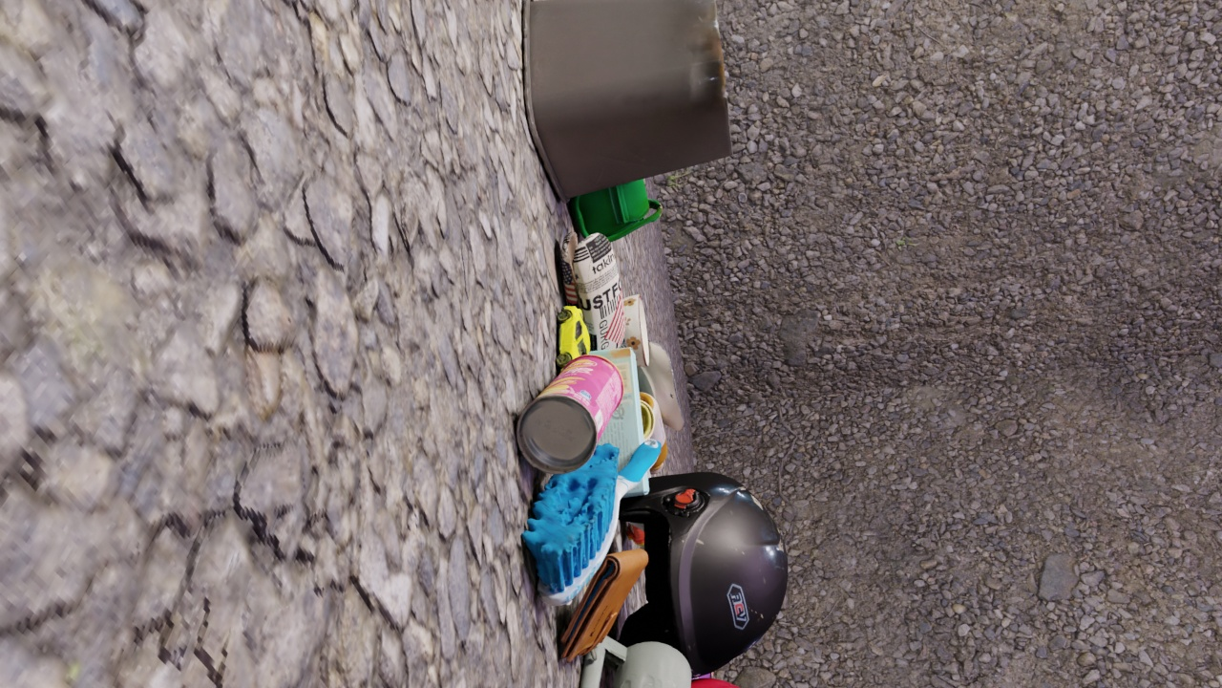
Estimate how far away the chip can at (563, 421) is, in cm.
82.9
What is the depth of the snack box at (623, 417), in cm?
102.6
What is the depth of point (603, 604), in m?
0.84
